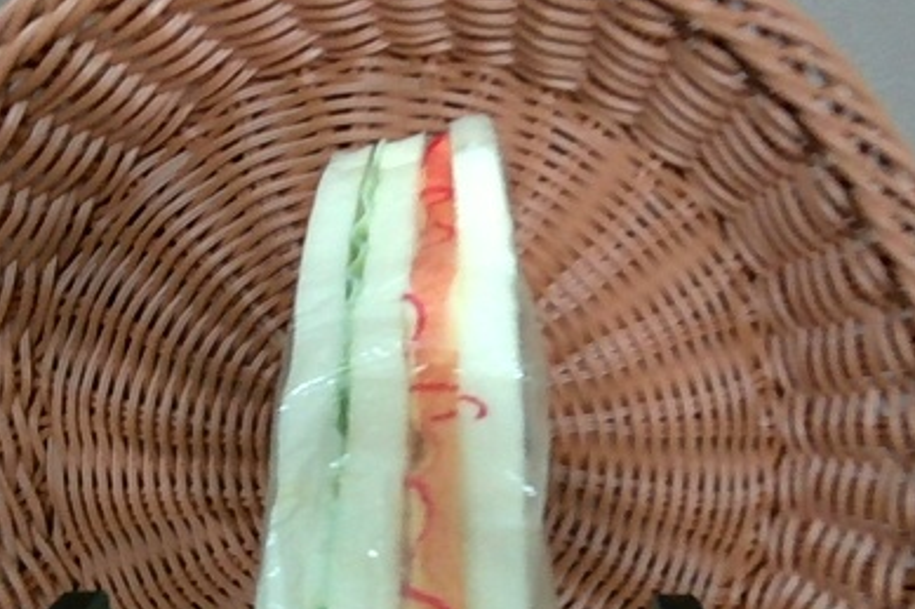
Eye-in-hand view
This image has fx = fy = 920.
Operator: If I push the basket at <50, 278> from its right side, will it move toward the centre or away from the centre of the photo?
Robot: Away from the centre
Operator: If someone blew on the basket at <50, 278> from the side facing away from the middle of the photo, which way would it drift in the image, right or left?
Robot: Right
